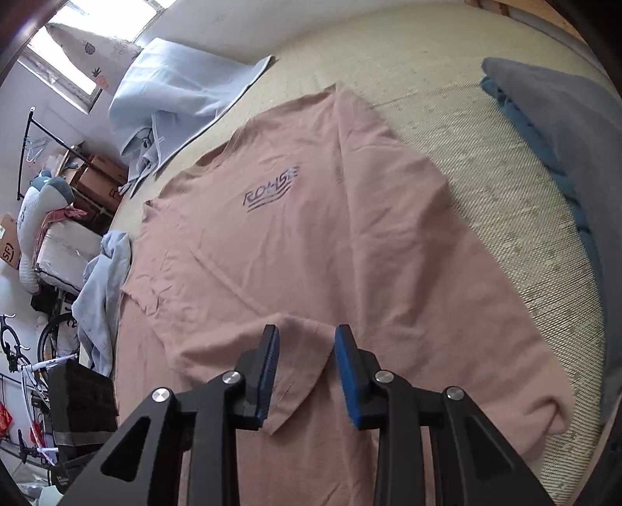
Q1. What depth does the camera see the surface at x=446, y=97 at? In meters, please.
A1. The camera is 0.196 m from the surface at x=446, y=97.

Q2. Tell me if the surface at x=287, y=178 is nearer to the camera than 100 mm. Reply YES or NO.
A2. NO

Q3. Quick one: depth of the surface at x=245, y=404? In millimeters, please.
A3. I'd say 69 mm.

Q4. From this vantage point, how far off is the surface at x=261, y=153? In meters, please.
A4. 0.311 m or so.

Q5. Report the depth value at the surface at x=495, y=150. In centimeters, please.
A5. 14.9 cm.

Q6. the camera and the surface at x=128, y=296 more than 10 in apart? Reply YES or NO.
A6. YES

